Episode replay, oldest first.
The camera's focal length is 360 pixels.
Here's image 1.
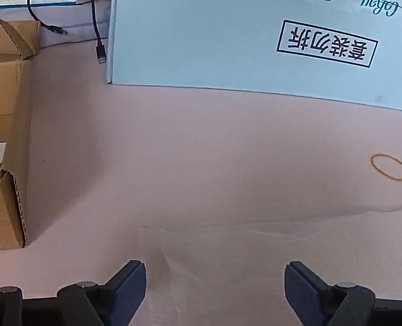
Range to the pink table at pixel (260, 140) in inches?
Close to 12.0 in.
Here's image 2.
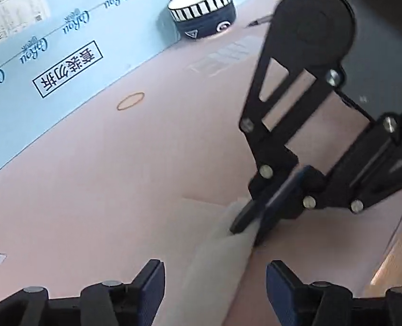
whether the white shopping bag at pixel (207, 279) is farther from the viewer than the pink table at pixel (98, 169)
Nope.
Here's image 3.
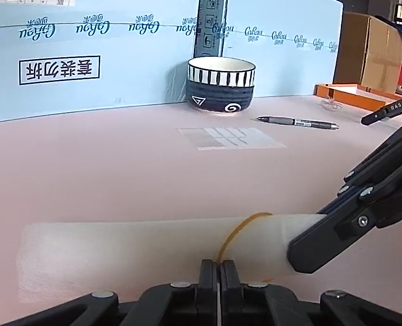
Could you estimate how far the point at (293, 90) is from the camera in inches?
I'd estimate 34.1 in.
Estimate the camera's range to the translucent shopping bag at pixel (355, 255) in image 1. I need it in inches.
Approximately 8.2 in.
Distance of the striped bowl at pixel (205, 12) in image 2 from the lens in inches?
Depth: 22.7 in.
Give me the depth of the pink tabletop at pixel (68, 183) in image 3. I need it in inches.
Close to 11.7 in.
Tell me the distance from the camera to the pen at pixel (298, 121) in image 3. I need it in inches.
It's about 22.4 in away.
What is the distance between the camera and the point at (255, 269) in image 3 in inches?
I'd estimate 6.6 in.
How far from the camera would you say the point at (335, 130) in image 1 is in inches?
The camera is 13.8 in from the point at (335, 130) in image 1.
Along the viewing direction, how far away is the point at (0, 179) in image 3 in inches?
Its depth is about 11.5 in.
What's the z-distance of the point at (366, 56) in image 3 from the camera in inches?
It's roughly 43.5 in from the lens.
